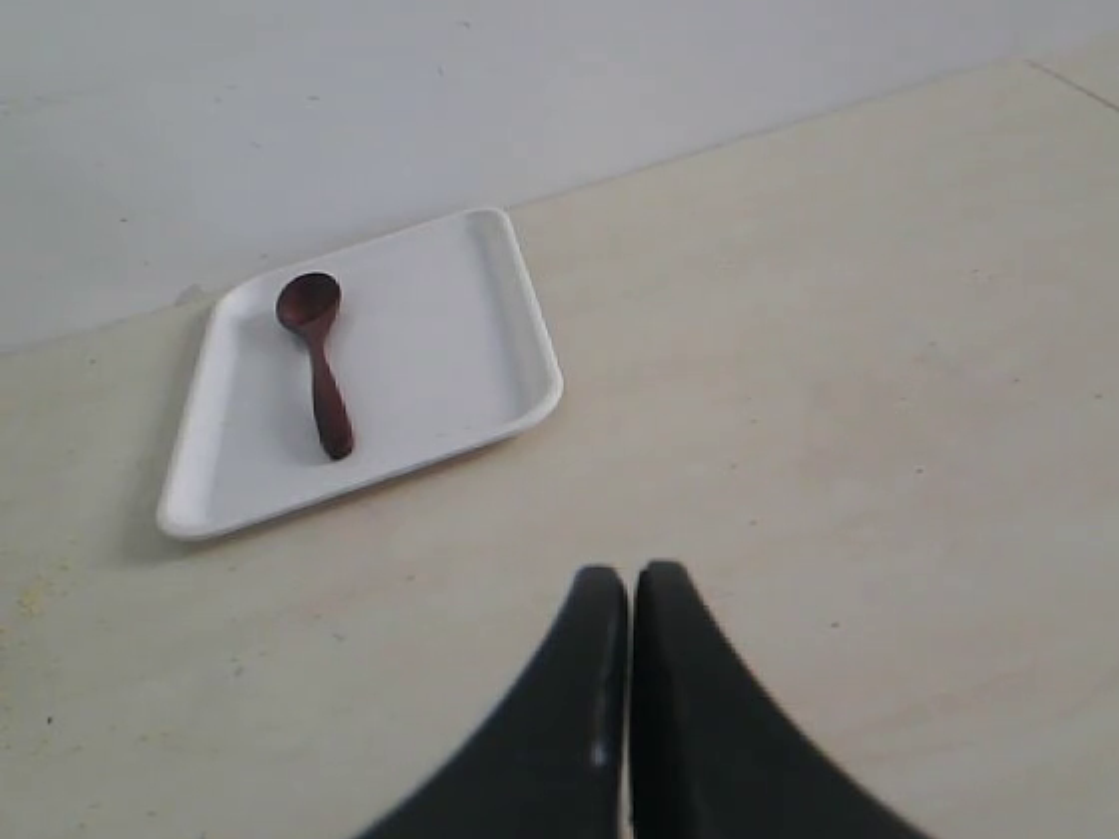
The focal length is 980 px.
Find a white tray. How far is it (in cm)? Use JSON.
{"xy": [442, 354], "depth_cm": 53.7}
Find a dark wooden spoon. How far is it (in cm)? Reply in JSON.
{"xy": [308, 302], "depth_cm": 59.6}
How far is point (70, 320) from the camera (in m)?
0.665
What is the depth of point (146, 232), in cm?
64.1
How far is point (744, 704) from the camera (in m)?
0.085
